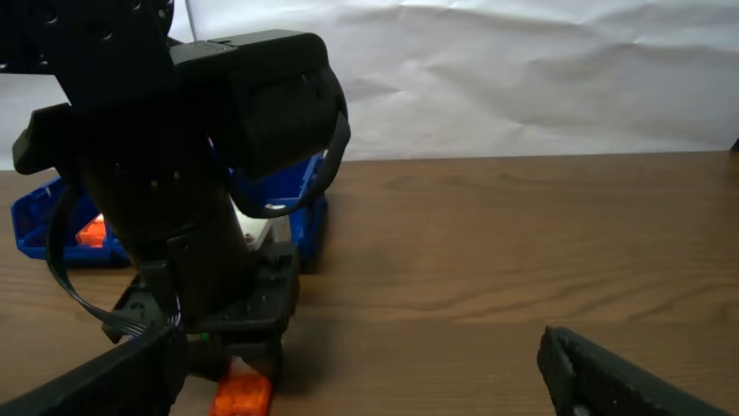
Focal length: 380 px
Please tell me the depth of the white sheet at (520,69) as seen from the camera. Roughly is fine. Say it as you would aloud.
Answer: forty-nine centimetres
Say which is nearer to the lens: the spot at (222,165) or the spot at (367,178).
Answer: the spot at (222,165)
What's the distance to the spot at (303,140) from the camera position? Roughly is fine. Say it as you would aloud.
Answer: eighteen centimetres
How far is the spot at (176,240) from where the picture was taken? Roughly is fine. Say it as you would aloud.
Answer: eighteen centimetres
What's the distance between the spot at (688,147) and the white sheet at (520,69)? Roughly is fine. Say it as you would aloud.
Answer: twenty-nine centimetres
